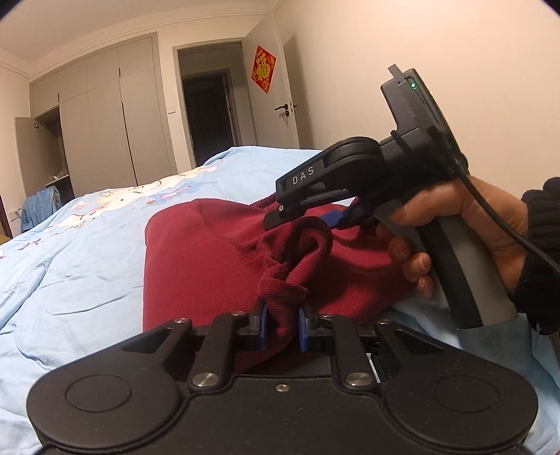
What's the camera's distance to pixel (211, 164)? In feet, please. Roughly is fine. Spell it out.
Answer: five feet
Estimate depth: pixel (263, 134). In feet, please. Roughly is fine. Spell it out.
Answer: nine feet
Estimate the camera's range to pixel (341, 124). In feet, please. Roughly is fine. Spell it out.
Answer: seven feet
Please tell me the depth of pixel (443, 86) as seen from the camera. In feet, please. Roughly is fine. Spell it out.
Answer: four feet
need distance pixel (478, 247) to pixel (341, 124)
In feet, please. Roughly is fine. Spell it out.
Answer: eight feet
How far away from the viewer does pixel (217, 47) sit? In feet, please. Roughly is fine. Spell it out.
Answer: nine feet
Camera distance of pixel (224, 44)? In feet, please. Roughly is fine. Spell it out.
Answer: eight feet
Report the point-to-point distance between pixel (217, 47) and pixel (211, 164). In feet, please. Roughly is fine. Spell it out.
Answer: eight feet
